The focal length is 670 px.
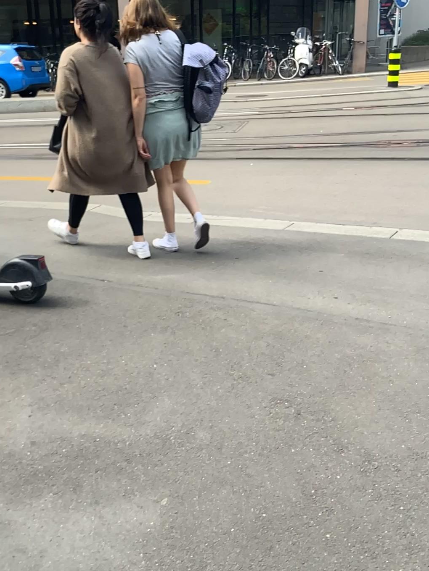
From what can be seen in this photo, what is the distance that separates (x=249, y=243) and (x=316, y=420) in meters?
2.28

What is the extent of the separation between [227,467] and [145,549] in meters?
0.45

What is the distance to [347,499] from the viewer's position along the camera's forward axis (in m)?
2.15

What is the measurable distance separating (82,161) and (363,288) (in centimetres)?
196

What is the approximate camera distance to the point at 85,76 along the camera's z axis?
13.9 ft

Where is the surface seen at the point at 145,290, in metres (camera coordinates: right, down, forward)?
(-0.40, 0.03, 3.87)

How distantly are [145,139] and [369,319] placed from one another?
1861 millimetres

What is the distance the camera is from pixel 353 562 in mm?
1902

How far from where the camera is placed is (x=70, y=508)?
2143 mm

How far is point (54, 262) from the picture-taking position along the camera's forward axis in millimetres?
4450

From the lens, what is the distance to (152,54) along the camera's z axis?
13.5 ft

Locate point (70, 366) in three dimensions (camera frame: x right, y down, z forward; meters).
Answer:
(-0.65, 0.37, 3.03)

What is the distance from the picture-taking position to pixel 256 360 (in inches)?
119

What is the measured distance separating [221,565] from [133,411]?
0.88m

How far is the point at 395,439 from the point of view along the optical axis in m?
2.43

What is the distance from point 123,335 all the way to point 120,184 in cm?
141

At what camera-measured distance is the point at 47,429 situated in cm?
256

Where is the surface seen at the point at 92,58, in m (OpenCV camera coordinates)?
(-0.78, -1.44, 4.20)
